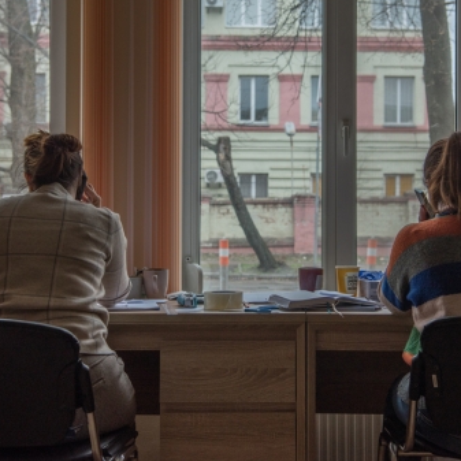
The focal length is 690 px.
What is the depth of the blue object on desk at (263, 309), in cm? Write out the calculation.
Edges: (244, 309), (277, 309)
Real span ≈ 9.8 cm
Span in pixels = 277 − 244 = 33 px
Distance = focal length × real span ÷ span in pixels = 690 × 9.8 ÷ 33 = 204.9 cm
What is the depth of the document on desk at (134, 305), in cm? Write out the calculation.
Edges: (112, 306), (159, 306)
Real span ≈ 14.2 cm
Span in pixels = 159 − 112 = 47 px
Distance = focal length × real span ÷ span in pixels = 690 × 14.2 ÷ 47 = 208.5 cm
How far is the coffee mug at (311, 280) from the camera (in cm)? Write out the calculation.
Edges: (311, 266), (311, 291)
Real span ≈ 8.6 cm
Span in pixels = 291 − 266 = 25 px
Distance = focal length × real span ÷ span in pixels = 690 × 8.6 ÷ 25 = 237.4 cm
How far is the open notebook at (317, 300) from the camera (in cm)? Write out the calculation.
Edges: (268, 299), (377, 302)
Real span ≈ 32.7 cm
Span in pixels = √((377 − 268)² + (302 − 299)²) = 109 px
Distance = focal length × real span ÷ span in pixels = 690 × 32.7 ÷ 109 = 207.0 cm
